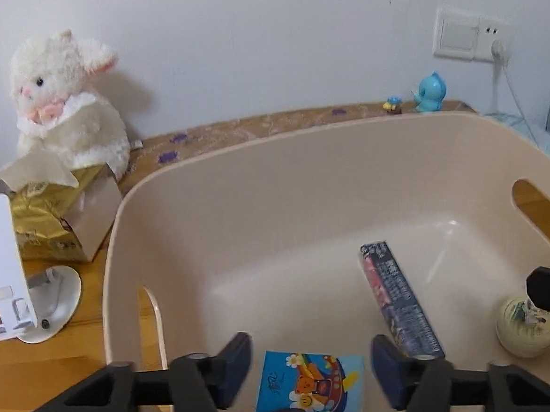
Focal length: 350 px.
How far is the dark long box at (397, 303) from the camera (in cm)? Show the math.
Physical size ≈ 2.8 cm
Endpoints: (381, 312), (414, 295)
Apparent size = √((414 - 381)² + (312 - 295)²) = 37 px
Depth = focal length · physical size / apparent size = 350 · 2.8 / 37 = 26.5 cm
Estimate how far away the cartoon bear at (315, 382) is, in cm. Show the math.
Physical size ≈ 2.2 cm
Endpoints: (297, 374), (330, 389)
Apparent size = √((330 - 297)² + (389 - 374)²) = 36 px
Depth = focal length · physical size / apparent size = 350 · 2.2 / 36 = 21.4 cm
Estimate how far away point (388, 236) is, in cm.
31.5
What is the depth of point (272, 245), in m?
0.283
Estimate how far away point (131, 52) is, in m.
0.383
